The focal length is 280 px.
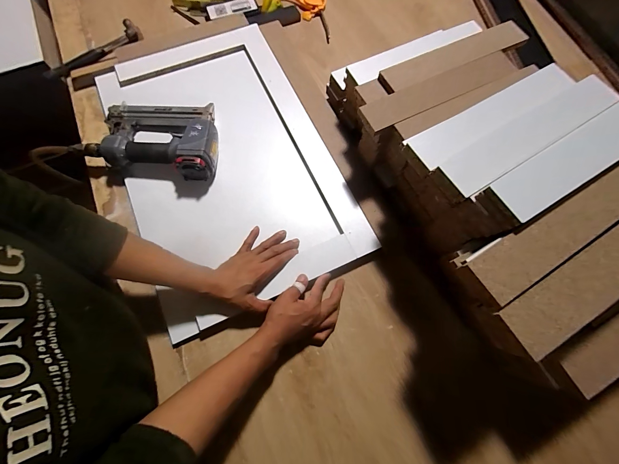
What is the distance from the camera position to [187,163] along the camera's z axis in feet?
1.57

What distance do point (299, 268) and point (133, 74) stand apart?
0.57 m

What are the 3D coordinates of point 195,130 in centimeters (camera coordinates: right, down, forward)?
(-20.5, -18.3, 50.0)

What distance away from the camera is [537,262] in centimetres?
28.3

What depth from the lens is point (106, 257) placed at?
1.152 ft

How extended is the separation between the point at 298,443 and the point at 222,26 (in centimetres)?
86.7

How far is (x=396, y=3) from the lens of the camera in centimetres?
73.4

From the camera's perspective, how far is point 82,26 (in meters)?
0.69

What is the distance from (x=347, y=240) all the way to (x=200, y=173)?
0.29m

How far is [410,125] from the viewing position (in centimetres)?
43.5

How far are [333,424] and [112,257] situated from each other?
0.40 meters

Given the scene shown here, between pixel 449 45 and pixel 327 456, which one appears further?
pixel 449 45

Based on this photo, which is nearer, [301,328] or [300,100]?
[301,328]

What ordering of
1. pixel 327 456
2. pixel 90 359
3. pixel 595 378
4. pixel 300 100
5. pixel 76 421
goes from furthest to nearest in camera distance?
pixel 300 100
pixel 327 456
pixel 595 378
pixel 90 359
pixel 76 421

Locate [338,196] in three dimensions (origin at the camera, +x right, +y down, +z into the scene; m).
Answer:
(0.053, -0.065, 0.517)

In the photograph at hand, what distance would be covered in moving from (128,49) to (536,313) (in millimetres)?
888

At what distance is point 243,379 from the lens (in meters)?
0.35

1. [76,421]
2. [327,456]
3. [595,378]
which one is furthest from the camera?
[327,456]

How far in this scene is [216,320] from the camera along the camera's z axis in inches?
17.36

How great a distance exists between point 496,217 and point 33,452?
434 millimetres

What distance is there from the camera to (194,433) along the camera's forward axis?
0.29 metres

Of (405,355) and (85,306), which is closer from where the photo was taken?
(85,306)

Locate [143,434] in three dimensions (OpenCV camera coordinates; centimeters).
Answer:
(-16.5, 20.1, 27.5)
